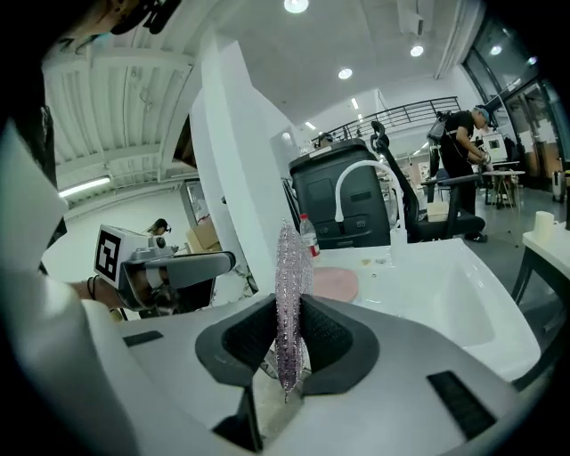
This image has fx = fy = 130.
Looking at this photo, what's the depth of the spot at pixel (337, 107)? Give it in centimeters. Leave out the unit.
=> 423.7
Is it the case that the spot at pixel (382, 256) lies farther from the camera than the spot at pixel (190, 198)? (yes/no)
=> No.
Compute the depth of the spot at pixel (177, 265) in camera coordinates. Give it in centimeters. Leave out the unit.
=> 12.0
